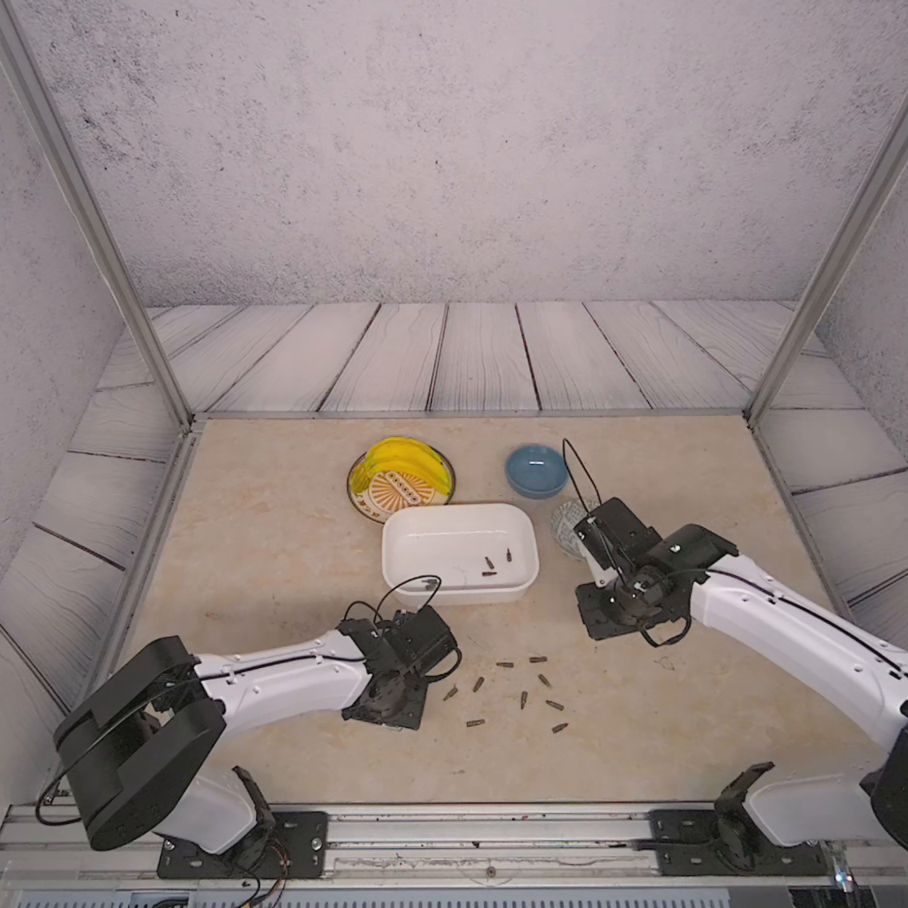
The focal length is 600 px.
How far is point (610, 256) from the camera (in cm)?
101.2
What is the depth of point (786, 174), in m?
0.906
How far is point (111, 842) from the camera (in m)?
0.428
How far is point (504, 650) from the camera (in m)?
0.915
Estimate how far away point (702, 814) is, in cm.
76.4
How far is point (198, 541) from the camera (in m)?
1.052
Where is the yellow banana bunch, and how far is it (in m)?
(394, 454), 1.093 m
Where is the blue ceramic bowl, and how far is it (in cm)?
(536, 473), 111.3 cm
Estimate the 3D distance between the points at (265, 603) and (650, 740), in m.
0.607
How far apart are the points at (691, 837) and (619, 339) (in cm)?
79.8
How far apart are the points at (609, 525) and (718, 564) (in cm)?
12.0
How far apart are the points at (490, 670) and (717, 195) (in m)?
0.803
